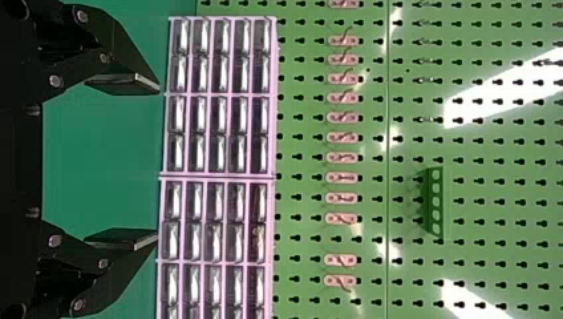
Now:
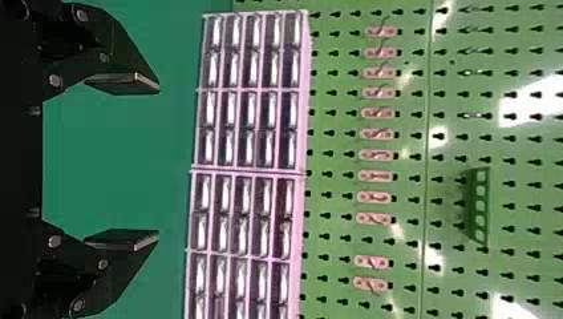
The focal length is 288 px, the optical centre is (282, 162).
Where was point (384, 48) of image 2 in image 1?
[347, 55]
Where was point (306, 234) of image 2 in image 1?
[277, 237]
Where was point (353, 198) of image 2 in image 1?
[322, 200]
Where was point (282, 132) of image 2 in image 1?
[253, 137]
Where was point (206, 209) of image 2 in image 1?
[177, 217]
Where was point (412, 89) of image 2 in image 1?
[373, 95]
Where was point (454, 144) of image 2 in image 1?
[412, 146]
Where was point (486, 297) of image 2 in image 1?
[442, 284]
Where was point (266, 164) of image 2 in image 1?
[238, 169]
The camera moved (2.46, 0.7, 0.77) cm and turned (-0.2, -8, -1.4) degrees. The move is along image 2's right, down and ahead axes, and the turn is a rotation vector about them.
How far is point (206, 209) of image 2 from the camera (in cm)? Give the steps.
Match in image 1: (177, 217)
Lens distortion: small
Corrected for the turn = (177, 217) rotated by (0.2, 8, 1.4) degrees = (219, 212)
Parallax in x = 219 - 206 = 13 px
Pixels from centre = 219 - 282 = -63 px
Depth = (focal length * move right - pixels from centre * move ahead) / parallax = (288 * 2.46 - (-63) * 0.77) / 13 = (708.48 - (-48.51)) / 13 = 756.99 / 13 = 58.2 cm
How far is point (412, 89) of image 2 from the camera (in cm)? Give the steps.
Match in image 1: (373, 95)
Lens distortion: small
Corrected for the turn = (373, 95) rotated by (0.2, 8, 1.4) degrees = (421, 93)
Parallax in x = 421 - 412 = 9 px, too small to triangulate
Depth by eye ≈ 67.2 cm
